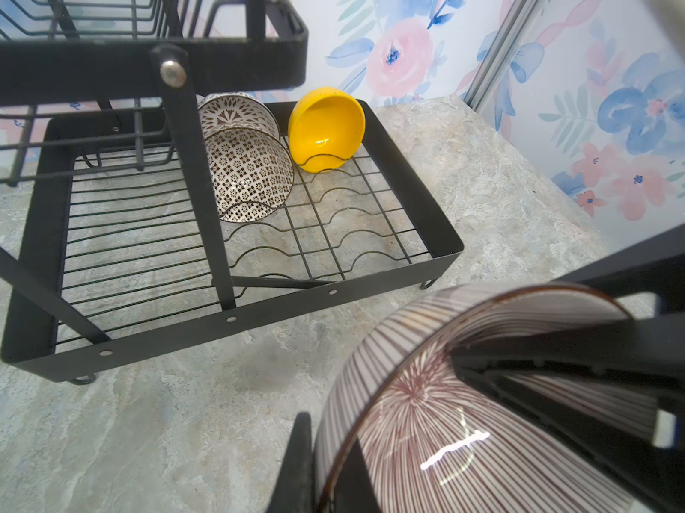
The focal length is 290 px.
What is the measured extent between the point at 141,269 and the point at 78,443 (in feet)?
0.520

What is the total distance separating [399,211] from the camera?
1.431ft

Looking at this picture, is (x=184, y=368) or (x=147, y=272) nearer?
(x=184, y=368)

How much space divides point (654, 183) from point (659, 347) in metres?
0.603

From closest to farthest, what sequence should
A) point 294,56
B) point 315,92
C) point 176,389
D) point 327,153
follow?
point 294,56, point 176,389, point 315,92, point 327,153

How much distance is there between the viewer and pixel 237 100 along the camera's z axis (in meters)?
0.314

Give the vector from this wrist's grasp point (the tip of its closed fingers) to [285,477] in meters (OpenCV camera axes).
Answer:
(-0.005, -0.005, -0.028)

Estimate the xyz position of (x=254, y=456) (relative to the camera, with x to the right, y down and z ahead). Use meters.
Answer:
(-0.077, 0.163, 0.242)

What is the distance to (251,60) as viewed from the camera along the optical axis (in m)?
0.108

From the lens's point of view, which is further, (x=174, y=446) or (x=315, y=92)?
(x=315, y=92)

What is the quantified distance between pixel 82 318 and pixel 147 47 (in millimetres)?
170

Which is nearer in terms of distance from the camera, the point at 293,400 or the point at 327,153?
the point at 293,400

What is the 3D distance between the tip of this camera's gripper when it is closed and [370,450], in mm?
39

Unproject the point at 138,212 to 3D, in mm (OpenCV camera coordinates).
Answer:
(-256, -51, 343)

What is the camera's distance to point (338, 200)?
0.423 meters

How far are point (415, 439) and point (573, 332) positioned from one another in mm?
75

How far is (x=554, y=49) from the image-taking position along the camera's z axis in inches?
22.18

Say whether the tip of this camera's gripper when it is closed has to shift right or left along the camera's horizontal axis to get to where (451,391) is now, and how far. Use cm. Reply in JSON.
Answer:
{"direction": "right", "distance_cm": 5.7}

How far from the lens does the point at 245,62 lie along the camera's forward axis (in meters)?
0.107

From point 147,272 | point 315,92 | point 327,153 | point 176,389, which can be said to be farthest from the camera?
point 327,153

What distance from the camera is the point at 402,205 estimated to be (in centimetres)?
40.7

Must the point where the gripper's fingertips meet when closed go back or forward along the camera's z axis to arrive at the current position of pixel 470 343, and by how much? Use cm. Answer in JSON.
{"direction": "forward", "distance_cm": 3.0}

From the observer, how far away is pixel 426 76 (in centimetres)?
60.3

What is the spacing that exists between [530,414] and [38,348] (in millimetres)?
331

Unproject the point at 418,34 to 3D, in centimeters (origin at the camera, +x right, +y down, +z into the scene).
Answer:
(13.0, -36.4, 52.5)

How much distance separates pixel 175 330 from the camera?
0.223 metres

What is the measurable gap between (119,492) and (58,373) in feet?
0.328
